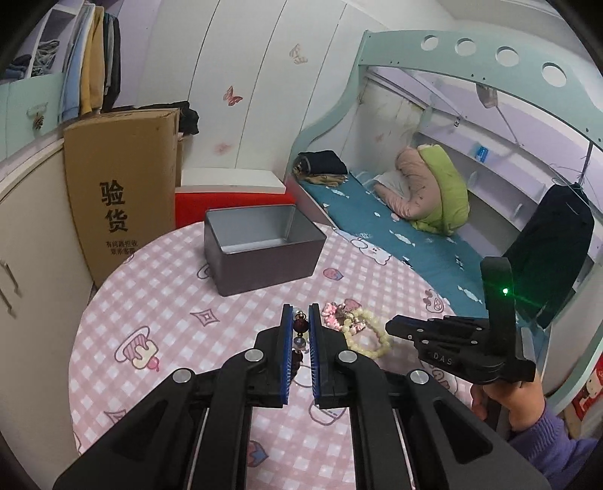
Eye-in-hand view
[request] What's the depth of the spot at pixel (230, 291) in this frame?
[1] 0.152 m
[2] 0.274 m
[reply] [2]
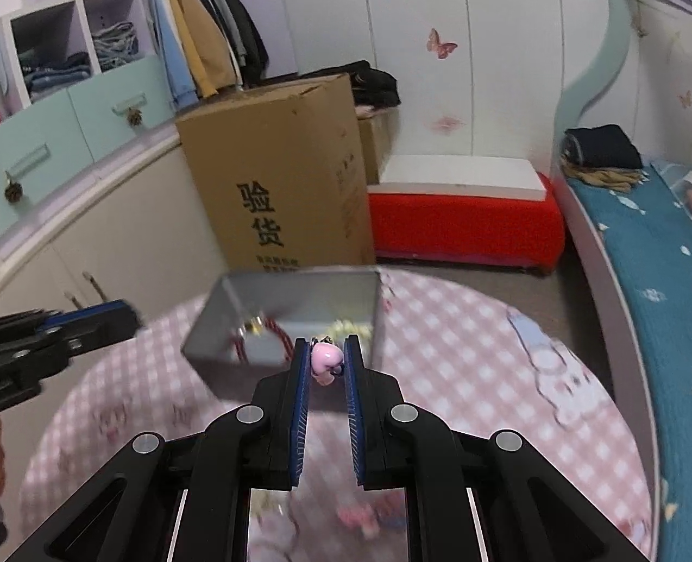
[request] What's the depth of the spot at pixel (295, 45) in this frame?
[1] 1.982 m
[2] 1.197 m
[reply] [2]
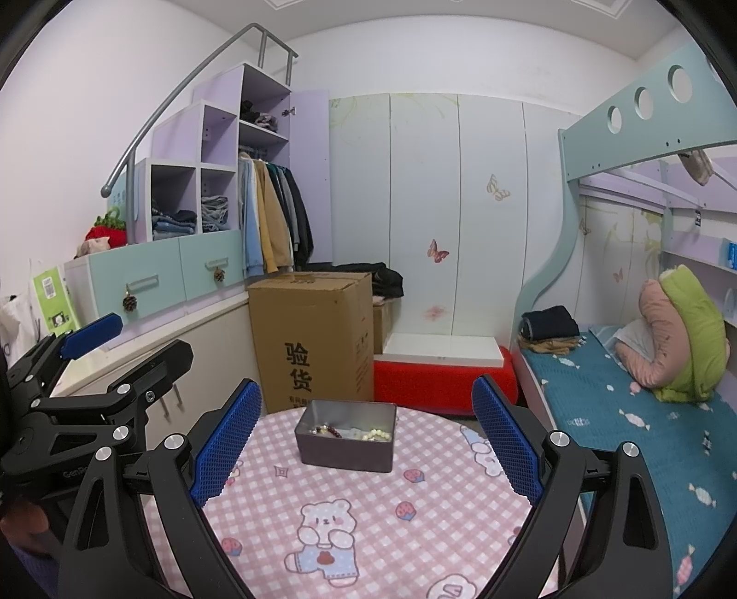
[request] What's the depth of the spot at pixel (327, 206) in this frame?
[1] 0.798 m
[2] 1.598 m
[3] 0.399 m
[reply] [2]
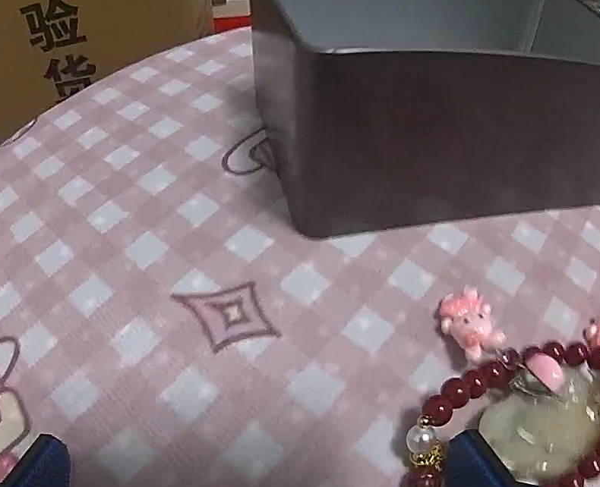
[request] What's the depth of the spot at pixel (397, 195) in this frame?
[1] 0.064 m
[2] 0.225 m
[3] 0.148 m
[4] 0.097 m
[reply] [3]
